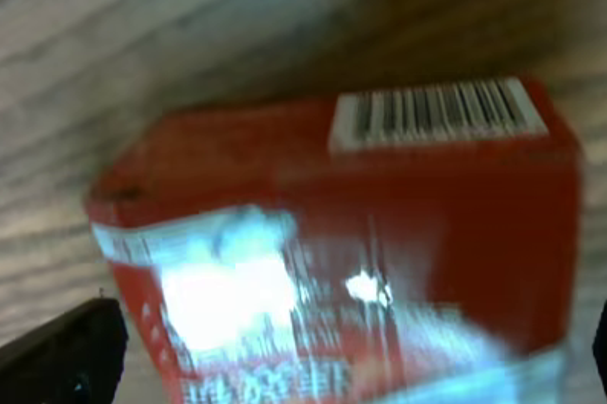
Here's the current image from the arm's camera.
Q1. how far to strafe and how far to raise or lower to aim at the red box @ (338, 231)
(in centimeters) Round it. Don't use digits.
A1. left by zero centimetres, up by three centimetres

